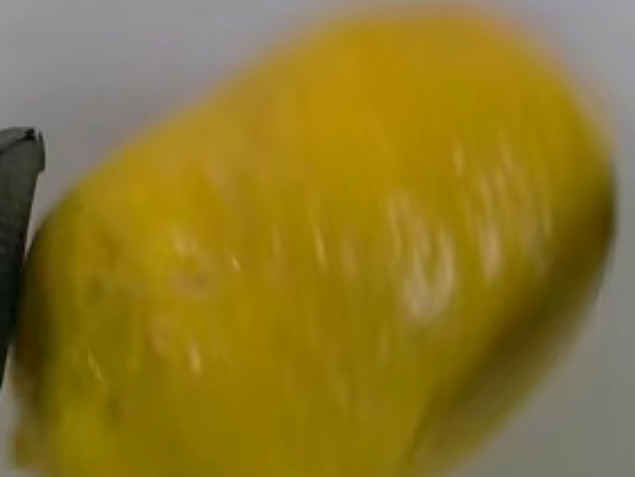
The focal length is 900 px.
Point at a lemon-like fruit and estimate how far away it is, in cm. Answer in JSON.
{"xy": [297, 297], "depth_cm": 8.0}
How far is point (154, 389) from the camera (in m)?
0.077
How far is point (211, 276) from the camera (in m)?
0.080
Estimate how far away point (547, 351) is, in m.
0.091
